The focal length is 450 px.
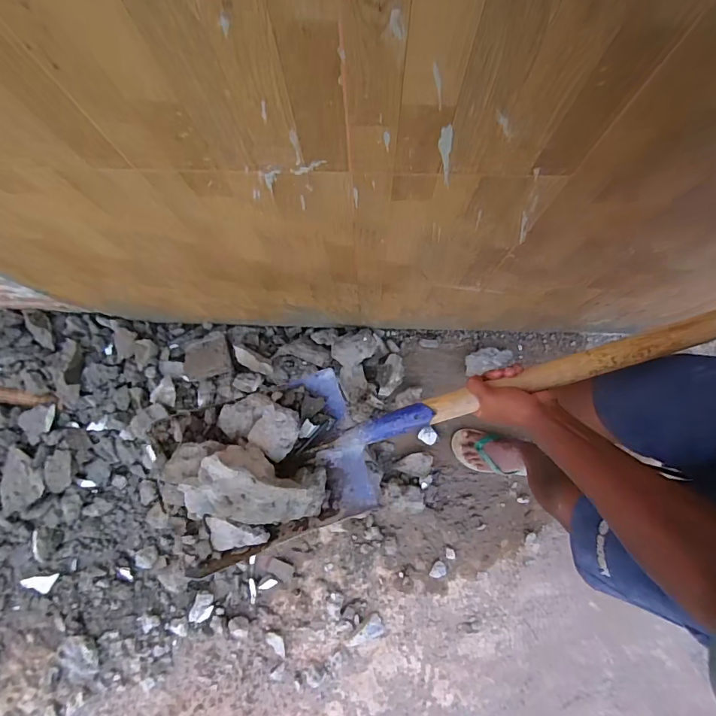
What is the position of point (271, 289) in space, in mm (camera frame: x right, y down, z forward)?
(-184, -146, 944)

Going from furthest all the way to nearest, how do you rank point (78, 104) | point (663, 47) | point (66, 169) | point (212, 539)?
1. point (212, 539)
2. point (66, 169)
3. point (78, 104)
4. point (663, 47)

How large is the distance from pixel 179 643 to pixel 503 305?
4.091ft

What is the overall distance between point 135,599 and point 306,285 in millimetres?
1031

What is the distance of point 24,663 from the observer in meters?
1.22

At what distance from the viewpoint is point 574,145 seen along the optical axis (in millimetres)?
440

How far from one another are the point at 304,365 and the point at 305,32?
101.5 cm

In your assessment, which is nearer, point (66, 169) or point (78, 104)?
point (78, 104)

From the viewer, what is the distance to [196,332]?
1.29 metres

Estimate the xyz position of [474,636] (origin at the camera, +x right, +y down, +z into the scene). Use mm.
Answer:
(327, 778, 1244)

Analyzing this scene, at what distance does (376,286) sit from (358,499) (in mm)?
421

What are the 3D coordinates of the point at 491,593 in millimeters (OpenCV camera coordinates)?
(378, 667, 1260)

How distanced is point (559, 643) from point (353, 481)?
3.203ft

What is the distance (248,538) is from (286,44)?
1.964 ft

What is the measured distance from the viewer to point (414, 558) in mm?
1277

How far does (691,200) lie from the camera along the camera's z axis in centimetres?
54.7

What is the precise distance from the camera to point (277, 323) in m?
1.28

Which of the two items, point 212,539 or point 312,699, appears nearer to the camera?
point 212,539

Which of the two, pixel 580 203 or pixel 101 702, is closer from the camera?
pixel 580 203

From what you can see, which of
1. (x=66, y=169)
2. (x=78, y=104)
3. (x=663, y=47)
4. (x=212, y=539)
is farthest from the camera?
(x=212, y=539)

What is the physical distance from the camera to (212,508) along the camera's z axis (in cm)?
62.4

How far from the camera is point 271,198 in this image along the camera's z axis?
571mm

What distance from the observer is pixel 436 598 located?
126.4cm
